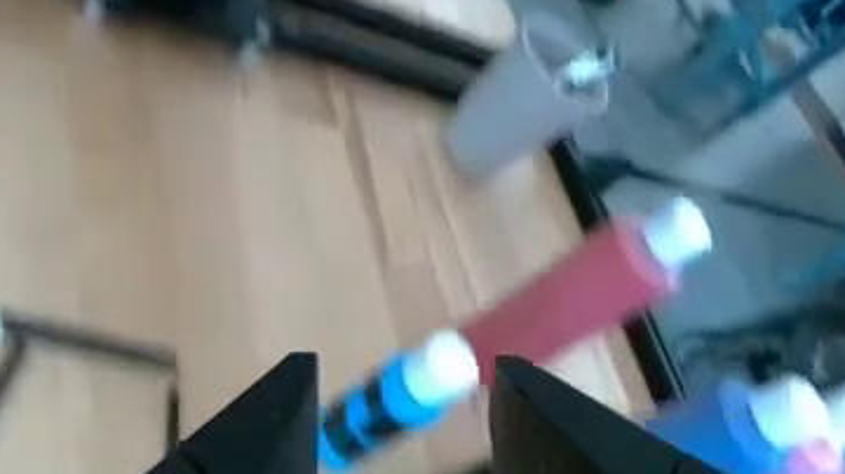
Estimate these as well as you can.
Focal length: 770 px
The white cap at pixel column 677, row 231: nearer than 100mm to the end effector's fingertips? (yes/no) no
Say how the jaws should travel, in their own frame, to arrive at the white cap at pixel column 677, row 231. right by 159mm, down by 67mm, forward by 271mm
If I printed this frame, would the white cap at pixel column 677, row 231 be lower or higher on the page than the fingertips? higher
